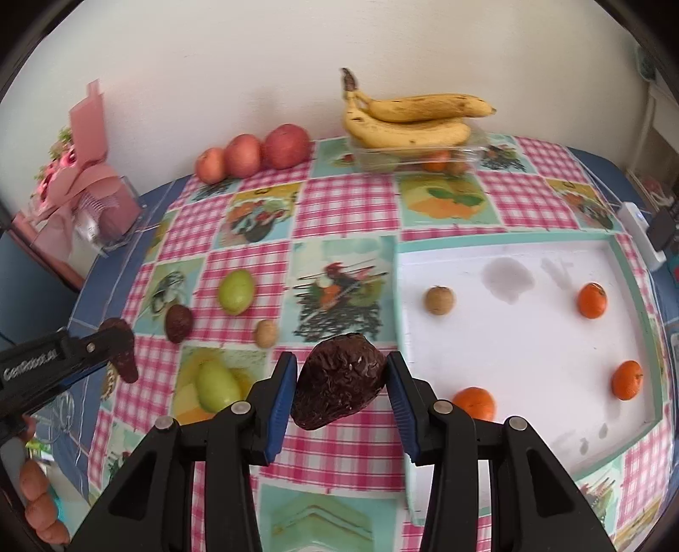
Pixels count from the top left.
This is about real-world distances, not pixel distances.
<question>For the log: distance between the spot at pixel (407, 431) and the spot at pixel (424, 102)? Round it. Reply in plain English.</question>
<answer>A straight line from the spot at pixel (407, 431) to the spot at pixel (424, 102) would be 14 inches long.</answer>
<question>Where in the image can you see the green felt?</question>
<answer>This photo doesn't show any green felt.</answer>
